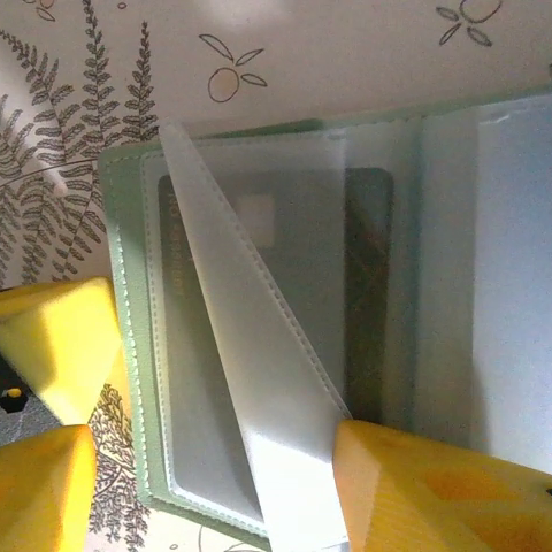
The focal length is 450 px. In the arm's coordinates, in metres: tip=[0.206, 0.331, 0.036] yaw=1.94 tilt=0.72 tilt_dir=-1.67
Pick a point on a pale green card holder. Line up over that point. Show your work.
Pale green card holder: pixel (130, 344)
Going straight down, the gripper lands at: (248, 423)
Offset right in the image ~ -0.040 m
Offset up in the image ~ 0.012 m
Image right, in the arm's axes = (cos(yaw), sin(yaw)) = (cos(1.94), sin(1.94)) = (-0.361, 0.933)
Image up, in the arm's axes = (-sin(yaw), cos(yaw)) = (-0.933, -0.361)
Move = offset right * image right + offset up * image up = -0.040 * (-0.361, 0.933) + 0.012 * (-0.933, -0.361) = (0.003, -0.042) m
New position = tip + move = (0.206, 0.331) + (0.003, -0.042) = (0.209, 0.289) m
Length of the move = sqrt(0.003**2 + (-0.042)**2) = 0.042 m
Lined up before moving (within 0.02 m)? 0.042 >= 0.02, so no
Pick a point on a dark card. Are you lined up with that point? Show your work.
Dark card: pixel (369, 289)
Going straight down, the gripper lands at: (248, 423)
Offset right in the image ~ 0.024 m
Offset up in the image ~ 0.032 m
Image right, in the arm's axes = (cos(yaw), sin(yaw)) = (cos(1.94), sin(1.94)) = (-0.361, 0.933)
Image up, in the arm's axes = (-sin(yaw), cos(yaw)) = (-0.933, -0.361)
Move = offset right * image right + offset up * image up = 0.024 * (-0.361, 0.933) + 0.032 * (-0.933, -0.361) = (-0.039, 0.011) m
New position = tip + move = (0.206, 0.331) + (-0.039, 0.011) = (0.167, 0.342) m
Length of the move = sqrt((-0.039)**2 + 0.011**2) = 0.041 m
Lined up (within 0.02 m)? 0.041 >= 0.02, so no
